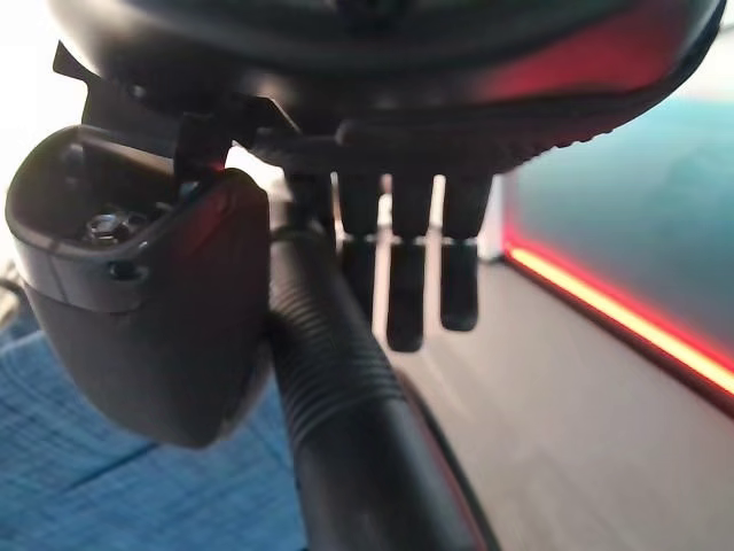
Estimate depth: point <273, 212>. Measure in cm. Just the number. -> 9.8
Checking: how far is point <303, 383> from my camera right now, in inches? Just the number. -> 2.8
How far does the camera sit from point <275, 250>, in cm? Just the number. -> 9.1
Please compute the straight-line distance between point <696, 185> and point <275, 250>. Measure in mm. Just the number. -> 764
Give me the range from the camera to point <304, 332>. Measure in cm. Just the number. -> 7.7
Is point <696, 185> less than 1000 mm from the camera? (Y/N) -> Y.
